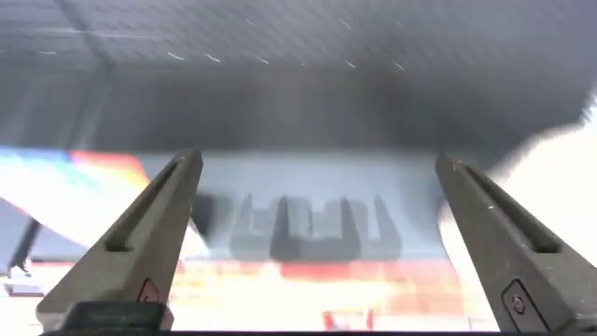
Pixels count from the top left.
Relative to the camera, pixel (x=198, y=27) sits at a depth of 16.1 inches.
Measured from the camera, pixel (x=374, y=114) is 16.3 inches away.
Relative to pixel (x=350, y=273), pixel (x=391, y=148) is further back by 2.8 inches.
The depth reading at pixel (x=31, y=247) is 12.7 inches.
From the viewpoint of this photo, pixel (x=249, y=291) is 12.4 inches away.
